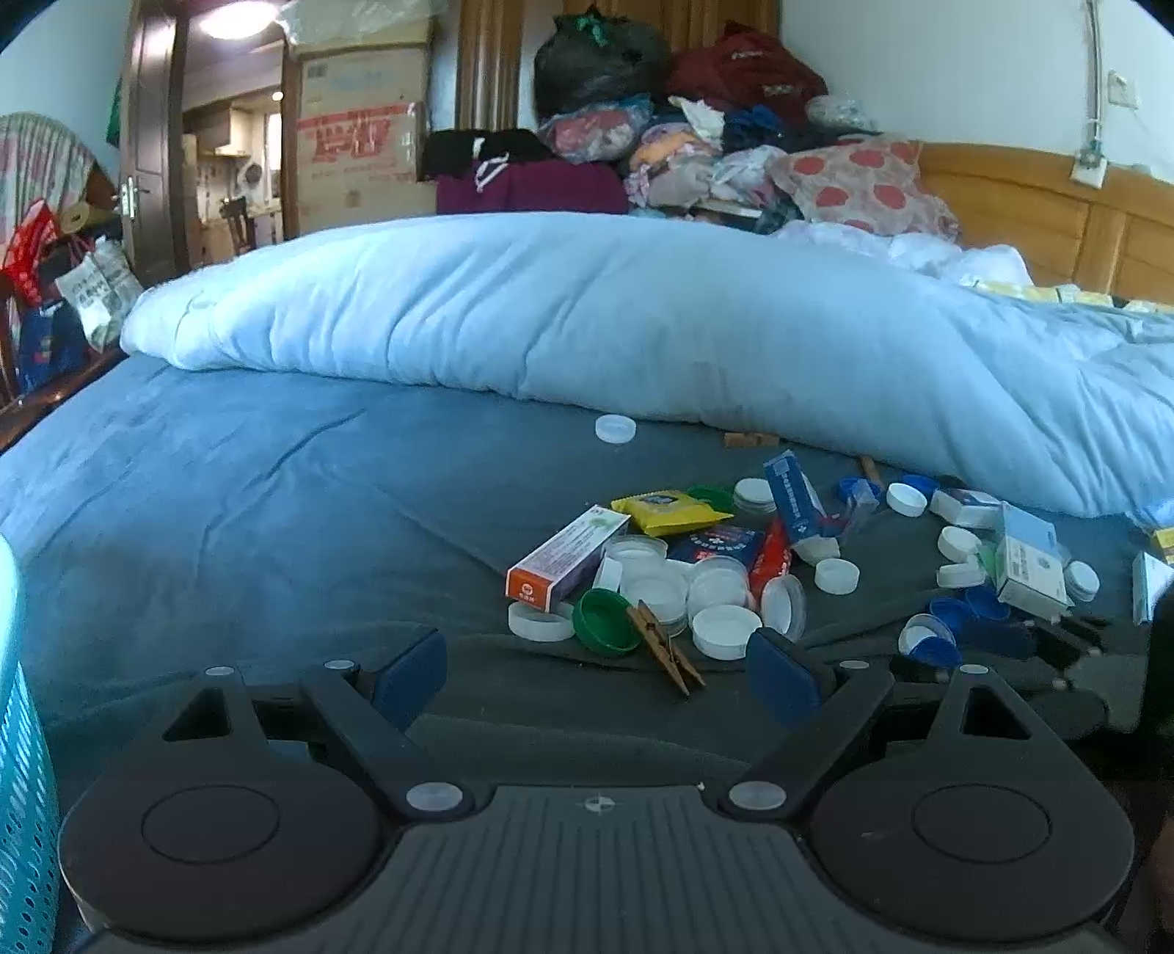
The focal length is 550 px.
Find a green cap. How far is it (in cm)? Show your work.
Pixel: (606, 621)
Opposite edges: (591, 589), (616, 657)
Size in the image = sqrt((616 - 591)^2 + (657 - 589)^2) = 72 px
True size ≈ 4.1 cm
Distance from the camera = focal length * true size / size in the image = 550 * 4.1 / 72 = 31.3 cm
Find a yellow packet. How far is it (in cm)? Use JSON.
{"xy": [672, 511], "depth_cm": 38.0}
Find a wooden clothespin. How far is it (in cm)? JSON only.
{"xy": [665, 646], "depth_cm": 28.9}
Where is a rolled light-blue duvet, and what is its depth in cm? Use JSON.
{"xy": [588, 316], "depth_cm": 55.7}
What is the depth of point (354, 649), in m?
0.278
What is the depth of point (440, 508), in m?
0.419
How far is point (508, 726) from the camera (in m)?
0.242
